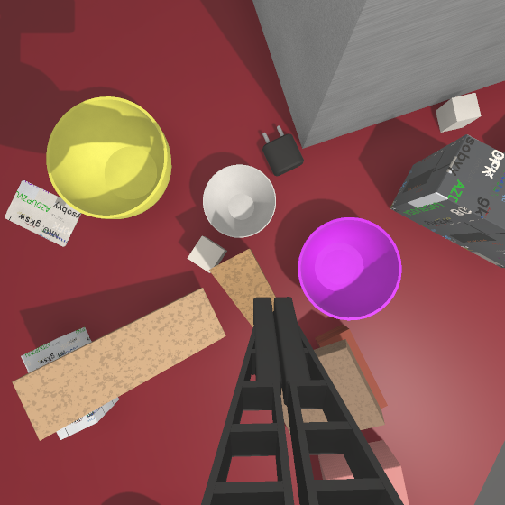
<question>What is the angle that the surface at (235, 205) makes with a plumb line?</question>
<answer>90°.</answer>
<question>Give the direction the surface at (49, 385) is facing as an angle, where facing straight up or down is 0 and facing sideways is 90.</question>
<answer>17°.</answer>
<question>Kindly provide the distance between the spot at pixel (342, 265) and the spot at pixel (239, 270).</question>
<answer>5.6 in.</answer>
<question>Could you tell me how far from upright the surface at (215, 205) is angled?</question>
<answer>33°.</answer>
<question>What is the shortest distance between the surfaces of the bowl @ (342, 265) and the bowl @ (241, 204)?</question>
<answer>1.8 in.</answer>
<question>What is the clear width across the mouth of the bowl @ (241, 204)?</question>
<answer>3.1 in.</answer>
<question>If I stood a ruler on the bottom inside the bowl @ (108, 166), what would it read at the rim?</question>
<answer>2.1 in.</answer>
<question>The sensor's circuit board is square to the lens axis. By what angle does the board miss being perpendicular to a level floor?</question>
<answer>89°.</answer>
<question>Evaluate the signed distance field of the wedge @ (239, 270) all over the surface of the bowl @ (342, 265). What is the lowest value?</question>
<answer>1.2 in.</answer>
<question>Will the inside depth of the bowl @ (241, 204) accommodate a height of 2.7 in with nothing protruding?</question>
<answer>No.</answer>
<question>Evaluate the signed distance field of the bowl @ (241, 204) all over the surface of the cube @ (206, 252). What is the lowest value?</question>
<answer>0.7 in.</answer>
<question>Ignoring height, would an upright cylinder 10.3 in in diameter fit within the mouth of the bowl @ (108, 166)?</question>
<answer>No.</answer>
